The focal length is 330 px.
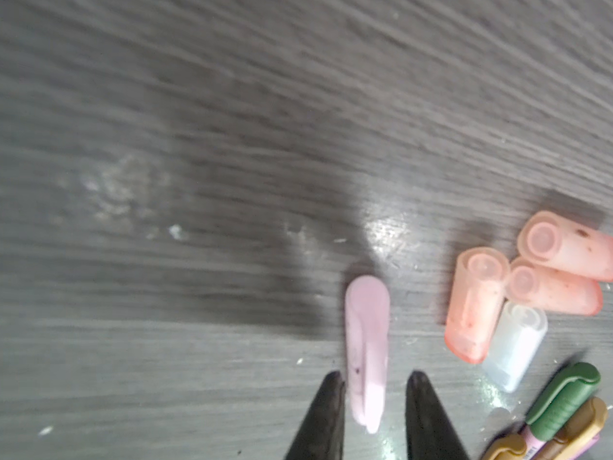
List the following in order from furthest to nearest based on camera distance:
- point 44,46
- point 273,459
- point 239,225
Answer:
point 273,459 > point 239,225 > point 44,46

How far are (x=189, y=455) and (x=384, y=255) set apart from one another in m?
0.10

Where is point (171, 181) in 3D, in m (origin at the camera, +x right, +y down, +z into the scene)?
(-0.026, -0.009, 0.071)

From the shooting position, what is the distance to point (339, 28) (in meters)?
0.06

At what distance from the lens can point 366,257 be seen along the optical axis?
0.09 metres

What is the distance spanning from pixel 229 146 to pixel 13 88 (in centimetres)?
3.1

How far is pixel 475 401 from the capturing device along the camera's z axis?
15.5cm

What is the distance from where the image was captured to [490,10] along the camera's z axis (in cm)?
5.7

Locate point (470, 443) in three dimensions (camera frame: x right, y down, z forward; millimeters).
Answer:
(98, 118, 186)

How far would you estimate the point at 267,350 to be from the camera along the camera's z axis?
0.11 meters

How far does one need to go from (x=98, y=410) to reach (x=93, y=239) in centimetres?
5.6

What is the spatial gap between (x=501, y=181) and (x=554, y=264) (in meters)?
0.03

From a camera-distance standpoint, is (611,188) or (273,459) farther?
(273,459)

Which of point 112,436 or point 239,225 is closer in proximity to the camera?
point 239,225

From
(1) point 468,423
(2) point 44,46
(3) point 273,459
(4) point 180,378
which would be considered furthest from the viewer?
(1) point 468,423

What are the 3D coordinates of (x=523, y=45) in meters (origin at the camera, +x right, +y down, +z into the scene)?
(0.047, -0.038, 0.061)

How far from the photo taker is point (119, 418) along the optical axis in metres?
0.11

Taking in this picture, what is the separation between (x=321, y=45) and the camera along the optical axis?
0.193 ft

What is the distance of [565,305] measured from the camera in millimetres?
97

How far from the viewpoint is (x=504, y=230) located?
93mm

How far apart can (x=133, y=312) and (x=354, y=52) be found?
76 millimetres

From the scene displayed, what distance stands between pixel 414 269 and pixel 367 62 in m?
0.06

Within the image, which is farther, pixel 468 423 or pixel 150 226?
pixel 468 423
